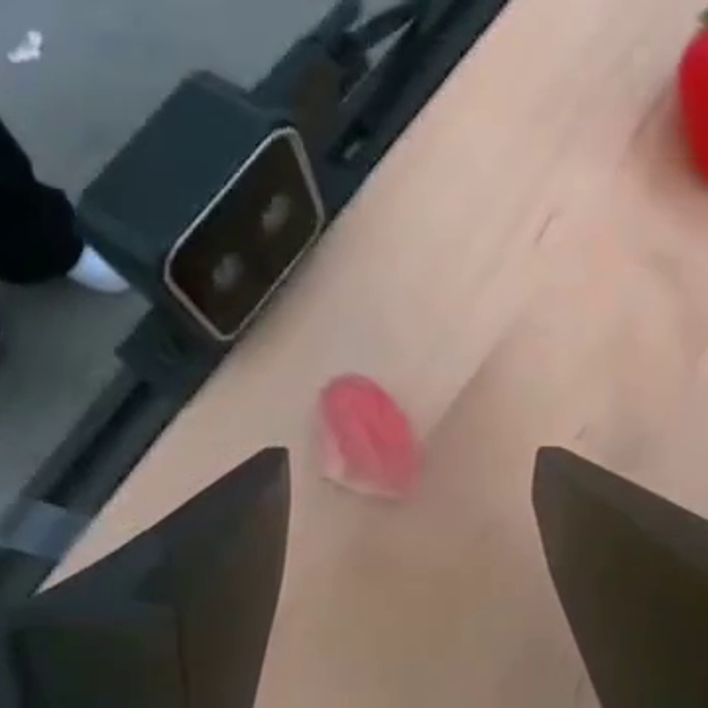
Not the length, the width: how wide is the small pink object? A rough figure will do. 1 inch or so.
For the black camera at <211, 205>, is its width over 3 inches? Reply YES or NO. NO
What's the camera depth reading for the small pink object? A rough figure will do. Around 6 inches.
